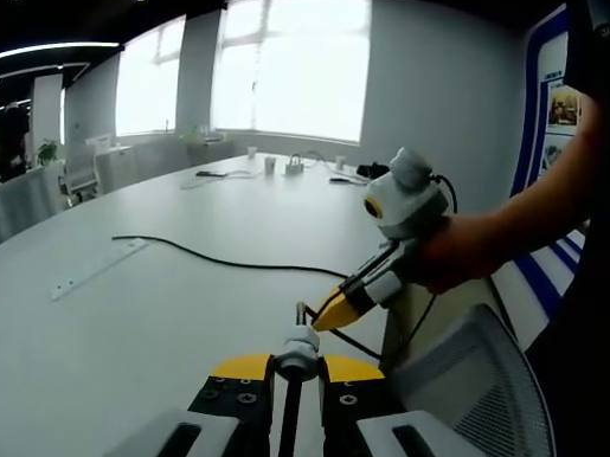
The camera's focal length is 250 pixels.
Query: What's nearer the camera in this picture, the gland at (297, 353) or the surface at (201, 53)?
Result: gland at (297, 353)
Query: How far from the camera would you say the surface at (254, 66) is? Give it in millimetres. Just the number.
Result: 2437
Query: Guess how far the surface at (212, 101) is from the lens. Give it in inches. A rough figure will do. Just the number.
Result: 107
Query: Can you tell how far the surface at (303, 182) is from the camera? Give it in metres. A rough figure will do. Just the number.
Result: 1.26
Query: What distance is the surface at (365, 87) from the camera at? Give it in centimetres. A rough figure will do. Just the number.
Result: 209
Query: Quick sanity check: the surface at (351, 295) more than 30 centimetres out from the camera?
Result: no
